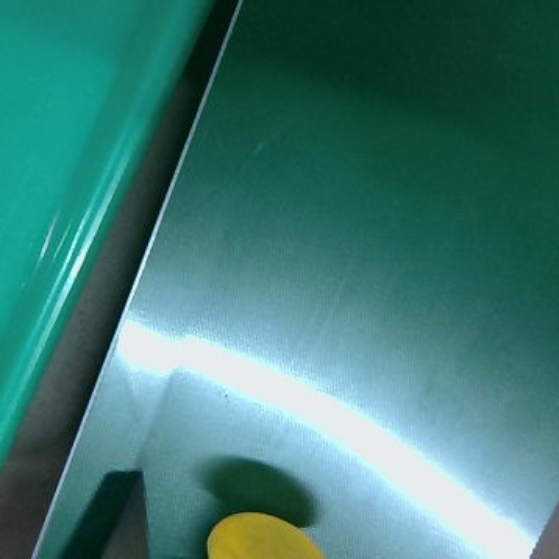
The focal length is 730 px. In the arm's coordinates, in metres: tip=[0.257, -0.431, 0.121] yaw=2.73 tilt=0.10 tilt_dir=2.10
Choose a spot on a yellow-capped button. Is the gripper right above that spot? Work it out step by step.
Yellow-capped button: at (261, 556)
Spot straight below the gripper: (331, 378)
Error right in the picture ≈ -0.023 m
Error up in the picture ≈ -0.049 m
Picture right, in the arm's axes = (cos(yaw), sin(yaw)) = (cos(2.73), sin(2.73)) = (-0.916, 0.400)
Picture up, in the arm's axes = (-sin(yaw), cos(yaw)) = (-0.400, -0.916)
Move = error right × picture right + error up × picture up = -0.023 × (-0.916, 0.400) + (-0.049) × (-0.400, -0.916) = (0.041, 0.036) m
Target = tip + move = (0.257, -0.431) + (0.041, 0.036) = (0.298, -0.395) m
Distance to move = √(0.041² + 0.036²) = 0.055 m
Lined up (within 0.02 m)? 0.055 ≥ 0.02, so no
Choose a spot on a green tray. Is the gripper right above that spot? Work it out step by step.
Green tray: at (8, 2)
Spot straight below the gripper: (331, 378)
Error right in the picture ≈ -0.102 m
Error up in the picture ≈ 0.119 m
Picture right, in the arm's axes = (cos(yaw), sin(yaw)) = (cos(2.73), sin(2.73)) = (-0.916, 0.400)
Picture up, in the arm's axes = (-sin(yaw), cos(yaw)) = (-0.400, -0.916)
Move = error right × picture right + error up × picture up = -0.102 × (-0.916, 0.400) + 0.119 × (-0.400, -0.916) = (0.046, -0.150) m
Target = tip + move = (0.257, -0.431) + (0.046, -0.150) = (0.303, -0.581) m
Distance to move = √(0.046² + (-0.150)²) = 0.157 m
Lined up (within 0.02 m)? 0.157 ≥ 0.02, so no
